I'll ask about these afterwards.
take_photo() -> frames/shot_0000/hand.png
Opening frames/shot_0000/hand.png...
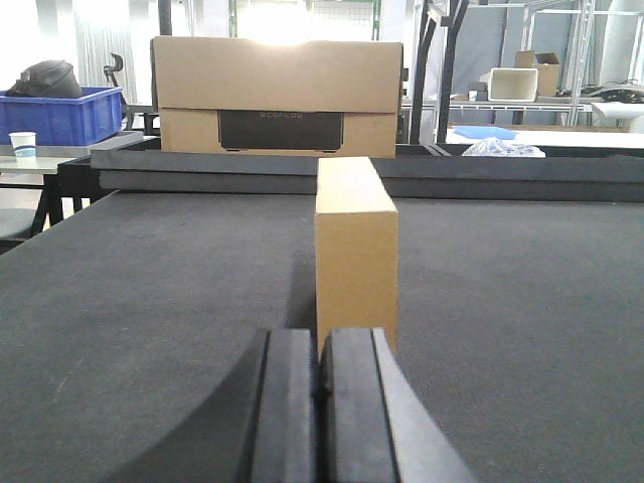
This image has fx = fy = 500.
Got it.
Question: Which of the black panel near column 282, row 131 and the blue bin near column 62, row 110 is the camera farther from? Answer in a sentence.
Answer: The blue bin sits farther back.

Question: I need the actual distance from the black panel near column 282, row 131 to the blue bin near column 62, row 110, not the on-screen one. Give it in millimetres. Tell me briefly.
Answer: Close to 947 mm.

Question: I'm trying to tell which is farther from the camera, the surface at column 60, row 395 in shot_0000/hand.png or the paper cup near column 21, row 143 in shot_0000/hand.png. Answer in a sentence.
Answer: My answer is the paper cup near column 21, row 143 in shot_0000/hand.png.

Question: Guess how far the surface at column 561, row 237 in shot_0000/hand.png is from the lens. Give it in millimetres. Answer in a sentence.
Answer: The depth is 772 mm.

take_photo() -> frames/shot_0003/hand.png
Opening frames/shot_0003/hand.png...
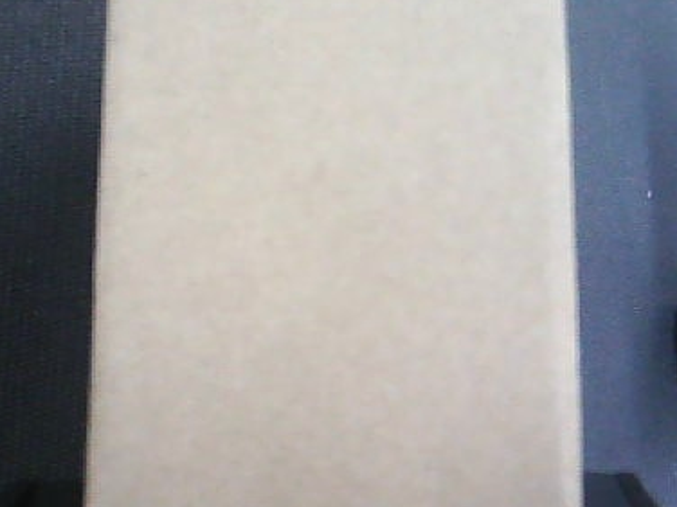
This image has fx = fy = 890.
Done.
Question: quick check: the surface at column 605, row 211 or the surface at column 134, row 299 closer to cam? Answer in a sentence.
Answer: It's the surface at column 134, row 299.

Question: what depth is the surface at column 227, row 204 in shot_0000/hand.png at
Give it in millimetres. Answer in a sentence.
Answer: It's about 916 mm away.

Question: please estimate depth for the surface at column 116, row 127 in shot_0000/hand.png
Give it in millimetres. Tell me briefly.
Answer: 1964 mm from the camera.

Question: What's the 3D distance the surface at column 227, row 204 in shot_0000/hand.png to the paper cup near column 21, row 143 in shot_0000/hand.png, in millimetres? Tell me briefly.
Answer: Best guess: 905 mm.

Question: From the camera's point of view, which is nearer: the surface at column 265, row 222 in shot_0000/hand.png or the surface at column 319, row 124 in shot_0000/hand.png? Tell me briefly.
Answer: The surface at column 265, row 222 in shot_0000/hand.png, I think.

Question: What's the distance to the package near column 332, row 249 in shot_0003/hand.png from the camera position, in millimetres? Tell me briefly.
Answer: 80 mm from the camera.

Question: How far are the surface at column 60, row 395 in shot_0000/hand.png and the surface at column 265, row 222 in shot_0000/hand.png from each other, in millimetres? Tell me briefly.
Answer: Roughly 470 mm.

